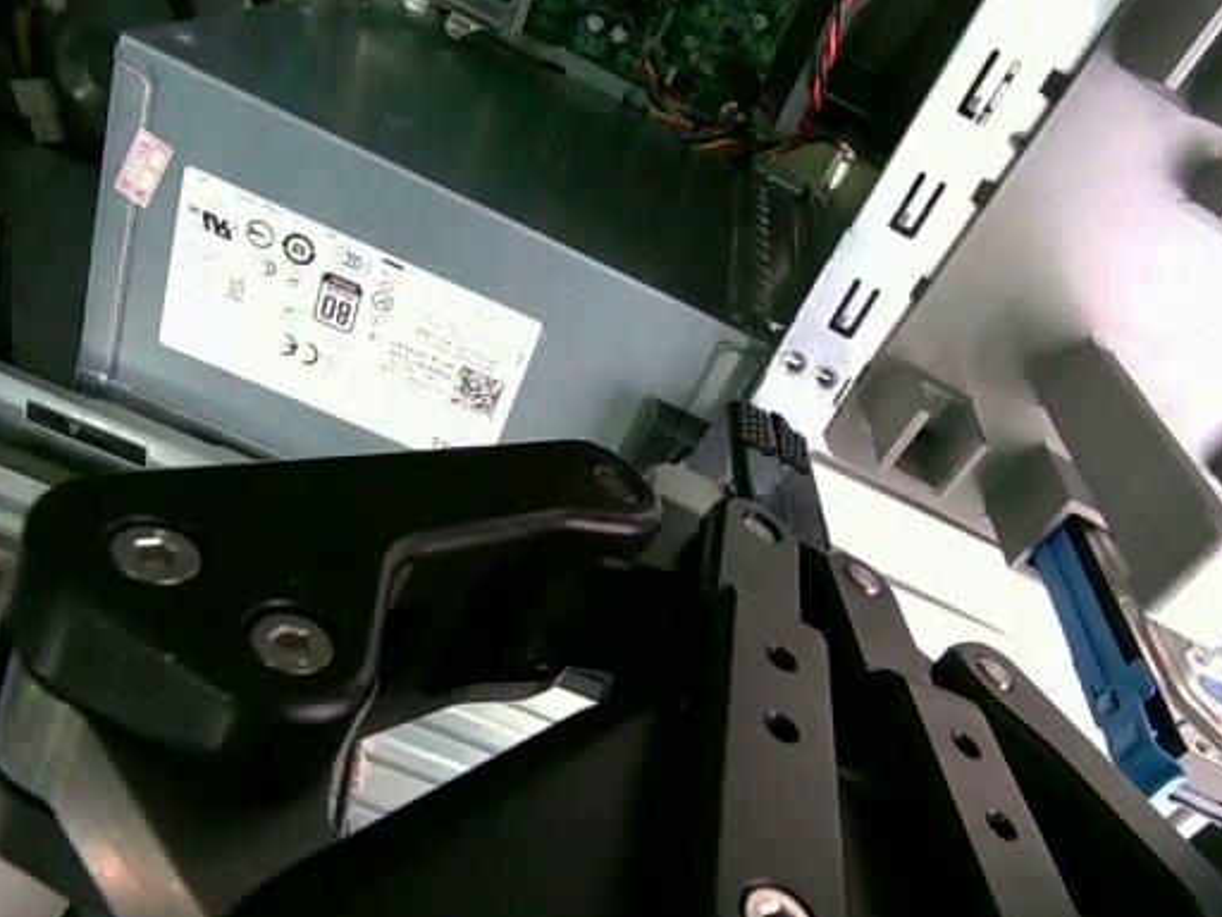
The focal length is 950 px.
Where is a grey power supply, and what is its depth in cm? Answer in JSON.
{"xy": [383, 235], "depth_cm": 19.4}
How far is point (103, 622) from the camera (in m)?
0.066
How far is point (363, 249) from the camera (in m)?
0.195
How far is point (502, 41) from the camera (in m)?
0.290
